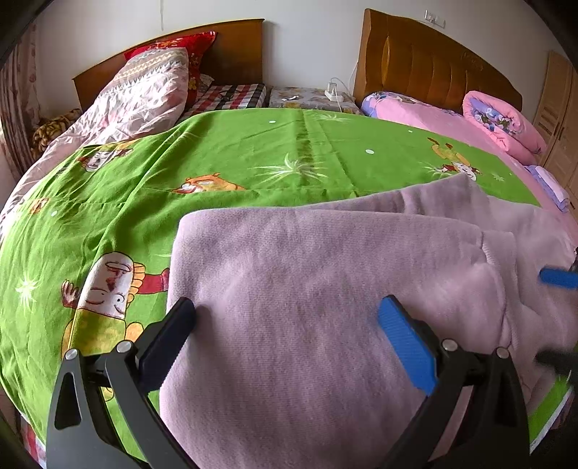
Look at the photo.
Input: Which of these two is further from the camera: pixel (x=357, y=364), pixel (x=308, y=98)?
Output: As for pixel (x=357, y=364) and pixel (x=308, y=98), the farther away is pixel (x=308, y=98).
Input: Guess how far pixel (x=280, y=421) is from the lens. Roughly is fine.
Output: Pixel (x=280, y=421) sits 7 centimetres from the camera.
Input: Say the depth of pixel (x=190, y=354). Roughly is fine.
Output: Pixel (x=190, y=354) is at a depth of 9 centimetres.
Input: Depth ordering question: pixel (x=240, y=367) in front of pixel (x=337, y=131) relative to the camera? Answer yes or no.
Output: yes
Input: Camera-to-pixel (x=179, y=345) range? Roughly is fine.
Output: Pixel (x=179, y=345) lies at roughly 8 centimetres from the camera.
